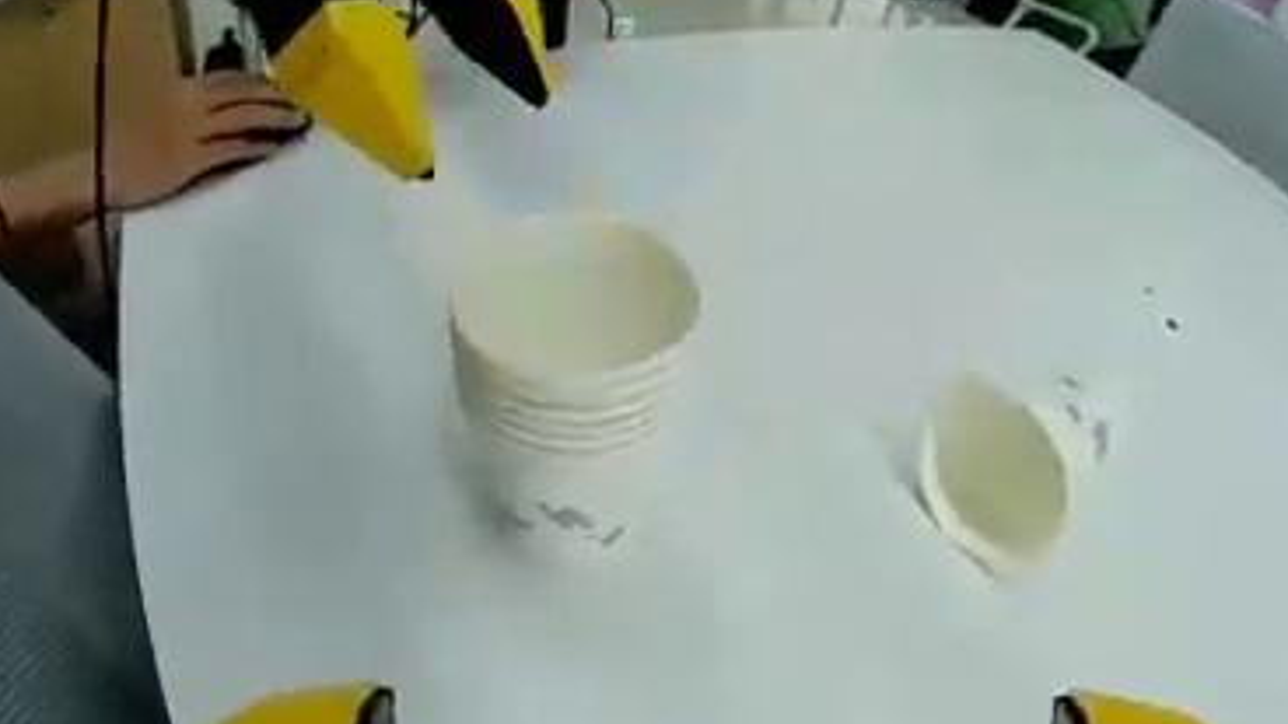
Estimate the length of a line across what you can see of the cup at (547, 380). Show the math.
Actual size ≈ 6.0 cm
Opposite edges: (452, 357), (667, 409)
Apparent size = √((667 − 452)² + (409 − 357)²) = 221 px
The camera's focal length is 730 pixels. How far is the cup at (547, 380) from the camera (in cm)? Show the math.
Depth = focal length × actual size ÷ apparent size = 730 × 6.0 ÷ 221 = 19.8 cm
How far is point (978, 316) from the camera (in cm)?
41.3
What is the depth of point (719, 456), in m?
0.30
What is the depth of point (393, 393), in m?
0.30
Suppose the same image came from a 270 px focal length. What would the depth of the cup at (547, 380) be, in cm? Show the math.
Depth = focal length × actual size ÷ apparent size = 270 × 6.0 ÷ 221 = 7.3 cm
